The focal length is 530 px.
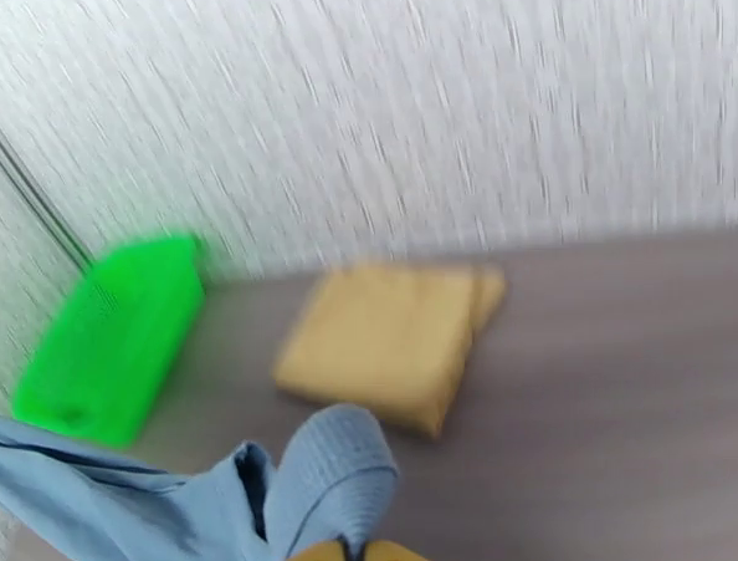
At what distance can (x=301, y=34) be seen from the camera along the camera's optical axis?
539 mm

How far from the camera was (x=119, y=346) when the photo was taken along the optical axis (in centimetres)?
80.7

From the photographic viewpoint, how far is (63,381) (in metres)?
0.741

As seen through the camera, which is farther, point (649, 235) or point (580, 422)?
point (649, 235)

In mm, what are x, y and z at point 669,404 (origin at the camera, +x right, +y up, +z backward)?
(296, -118, -439)

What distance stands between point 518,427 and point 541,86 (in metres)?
0.364

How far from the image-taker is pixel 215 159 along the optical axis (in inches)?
27.09

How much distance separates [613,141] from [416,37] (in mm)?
256

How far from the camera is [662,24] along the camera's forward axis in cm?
43.2

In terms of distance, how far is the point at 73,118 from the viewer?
668 mm

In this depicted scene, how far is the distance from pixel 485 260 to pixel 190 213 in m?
0.444

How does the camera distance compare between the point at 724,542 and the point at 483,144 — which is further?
the point at 483,144

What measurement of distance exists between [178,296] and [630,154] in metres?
0.644

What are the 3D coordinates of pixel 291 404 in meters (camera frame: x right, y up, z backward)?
(-0.092, -0.147, -0.607)

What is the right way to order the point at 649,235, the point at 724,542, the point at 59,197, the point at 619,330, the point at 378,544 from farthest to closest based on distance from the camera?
the point at 59,197 → the point at 649,235 → the point at 619,330 → the point at 724,542 → the point at 378,544

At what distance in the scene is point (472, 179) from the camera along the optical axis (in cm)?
63.7

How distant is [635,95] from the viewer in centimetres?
50.2

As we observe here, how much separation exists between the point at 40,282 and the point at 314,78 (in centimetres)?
61.8

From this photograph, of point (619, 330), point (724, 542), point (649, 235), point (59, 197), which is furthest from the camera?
point (59, 197)

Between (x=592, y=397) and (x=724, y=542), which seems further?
(x=592, y=397)

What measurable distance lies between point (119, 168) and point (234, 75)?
10.67 inches

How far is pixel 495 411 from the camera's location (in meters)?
0.510

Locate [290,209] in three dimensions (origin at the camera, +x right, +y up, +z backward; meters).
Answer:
(-0.111, 0.100, -0.731)
